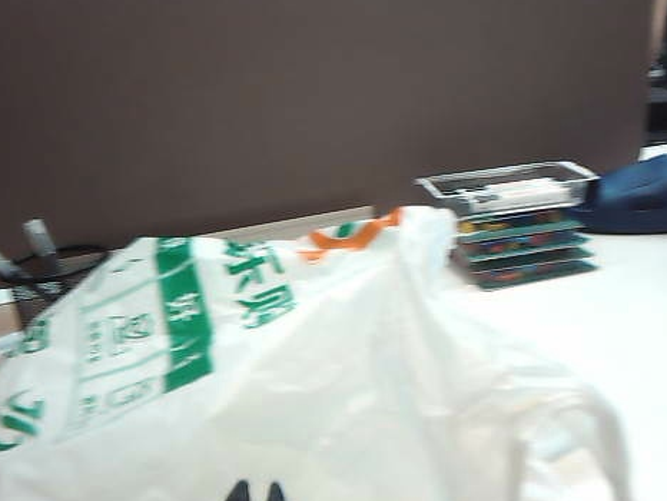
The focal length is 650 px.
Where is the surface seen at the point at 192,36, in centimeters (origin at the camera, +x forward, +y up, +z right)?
(70.9, 23.5, -15.5)

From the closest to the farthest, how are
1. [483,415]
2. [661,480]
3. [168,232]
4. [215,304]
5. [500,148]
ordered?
[483,415]
[215,304]
[661,480]
[168,232]
[500,148]

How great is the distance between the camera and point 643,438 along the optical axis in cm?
41.4

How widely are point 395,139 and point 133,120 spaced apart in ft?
1.031

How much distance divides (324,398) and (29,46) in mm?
580

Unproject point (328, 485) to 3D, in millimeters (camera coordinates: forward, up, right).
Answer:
(265, -96, -2)

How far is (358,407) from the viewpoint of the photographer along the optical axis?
10.44 inches

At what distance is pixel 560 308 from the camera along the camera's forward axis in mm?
603

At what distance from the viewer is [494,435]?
22.1 centimetres

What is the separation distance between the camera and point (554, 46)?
83.1cm

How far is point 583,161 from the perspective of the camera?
90.0 centimetres

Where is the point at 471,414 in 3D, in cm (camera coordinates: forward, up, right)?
(22.3, -5.6, 4.7)

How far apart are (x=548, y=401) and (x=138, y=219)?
62.1cm

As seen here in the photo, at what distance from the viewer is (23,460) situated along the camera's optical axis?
243 millimetres

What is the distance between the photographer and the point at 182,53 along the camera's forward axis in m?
0.712

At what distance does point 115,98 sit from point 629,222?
601 millimetres

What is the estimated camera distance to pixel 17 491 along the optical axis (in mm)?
233

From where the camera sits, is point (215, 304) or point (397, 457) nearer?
point (397, 457)

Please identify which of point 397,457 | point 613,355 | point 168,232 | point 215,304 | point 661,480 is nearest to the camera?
point 397,457

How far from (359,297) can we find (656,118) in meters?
1.207

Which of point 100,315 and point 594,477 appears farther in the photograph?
point 594,477

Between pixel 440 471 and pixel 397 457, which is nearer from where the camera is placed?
pixel 440 471

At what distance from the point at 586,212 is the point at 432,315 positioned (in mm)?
613
